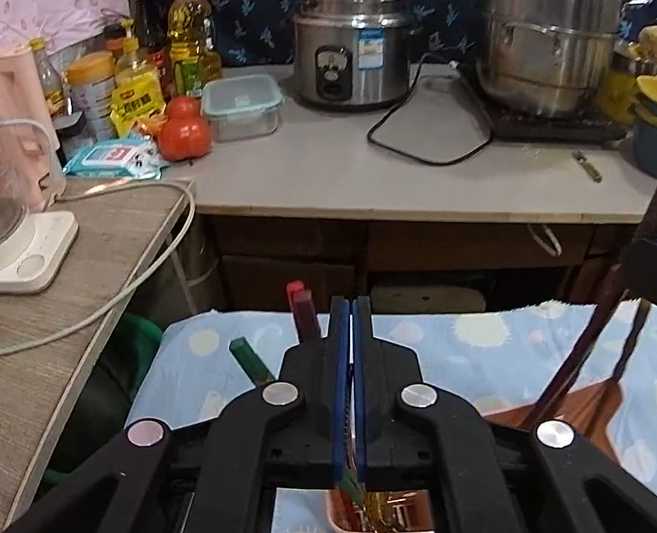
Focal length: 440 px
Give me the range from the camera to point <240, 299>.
90.4 cm
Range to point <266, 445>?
7.3 cm
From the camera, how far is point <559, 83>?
62.7 cm
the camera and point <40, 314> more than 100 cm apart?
no
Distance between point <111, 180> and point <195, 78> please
33.3 cm
